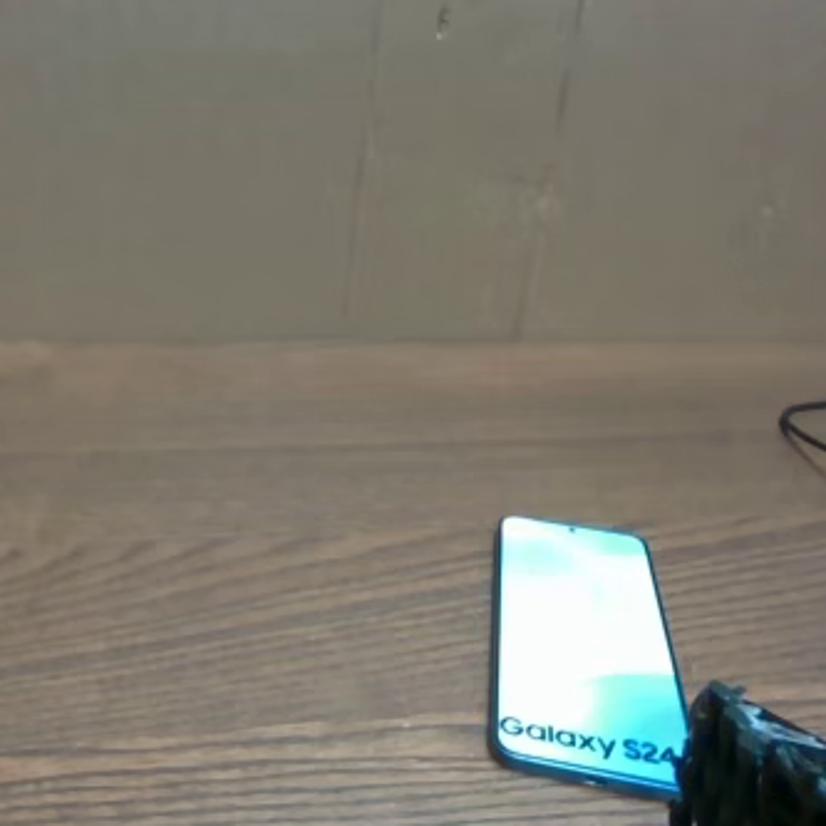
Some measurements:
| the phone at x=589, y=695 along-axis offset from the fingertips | 0.17 m. |
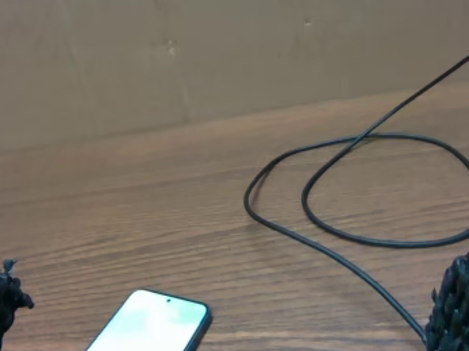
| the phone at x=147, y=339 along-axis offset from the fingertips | 0.15 m. |
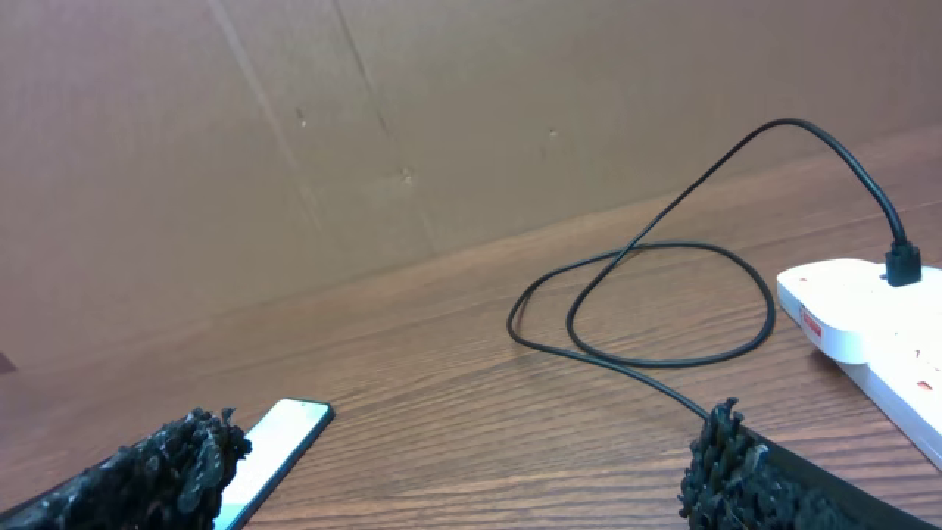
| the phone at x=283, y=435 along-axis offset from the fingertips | 0.24 m. |
